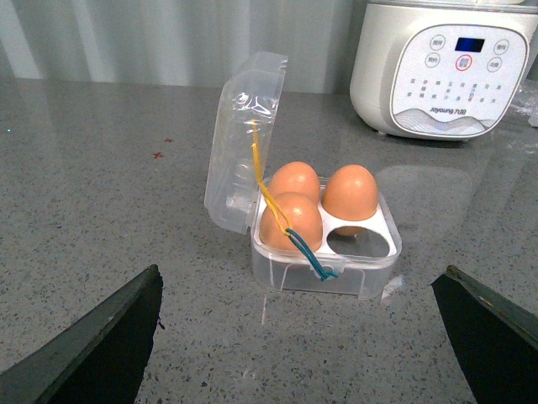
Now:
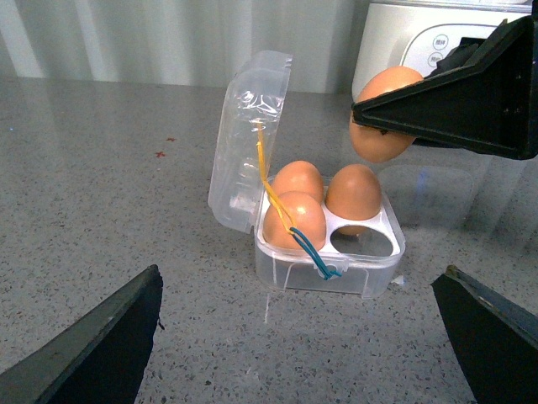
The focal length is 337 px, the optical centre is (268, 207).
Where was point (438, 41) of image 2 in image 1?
[435, 42]
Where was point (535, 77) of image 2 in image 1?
moved
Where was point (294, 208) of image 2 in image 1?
[290, 209]
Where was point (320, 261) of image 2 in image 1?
[316, 262]
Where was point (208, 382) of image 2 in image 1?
[204, 384]
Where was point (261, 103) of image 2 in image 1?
[256, 104]
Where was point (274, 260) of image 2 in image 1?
[271, 261]
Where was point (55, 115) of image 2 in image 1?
[53, 117]
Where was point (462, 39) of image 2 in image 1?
[459, 39]
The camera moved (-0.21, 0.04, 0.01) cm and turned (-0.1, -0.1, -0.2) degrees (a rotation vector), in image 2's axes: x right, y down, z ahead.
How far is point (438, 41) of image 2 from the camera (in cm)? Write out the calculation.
Match in image 1: (435, 42)
Lens distortion: small
With the camera's turn undone = (435, 42) rotated by (0.1, 0.1, 0.2) degrees = (436, 42)
Shift in x = 436 − 438 = -2 px, too small to triangulate
Estimated depth ≈ 39.3 cm
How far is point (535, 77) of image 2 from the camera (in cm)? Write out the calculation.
Match in image 1: it moved, so can't triangulate
Estimated depth ≈ 14.8 cm
